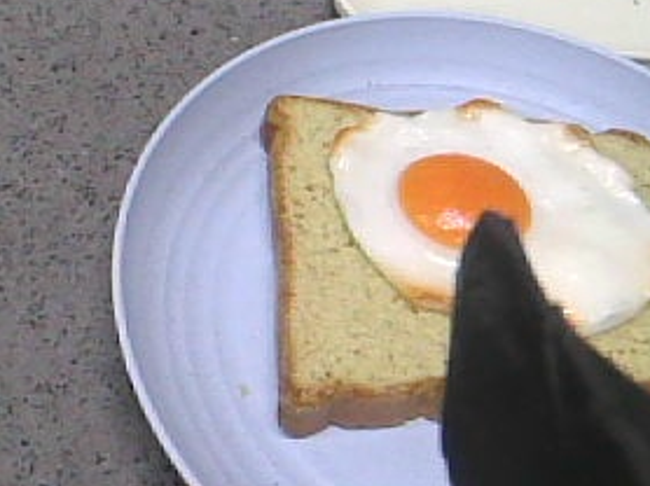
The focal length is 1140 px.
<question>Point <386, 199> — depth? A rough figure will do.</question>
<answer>362 mm</answer>
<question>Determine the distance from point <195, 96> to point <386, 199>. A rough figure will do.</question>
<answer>73 mm</answer>
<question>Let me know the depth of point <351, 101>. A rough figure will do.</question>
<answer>411 mm</answer>
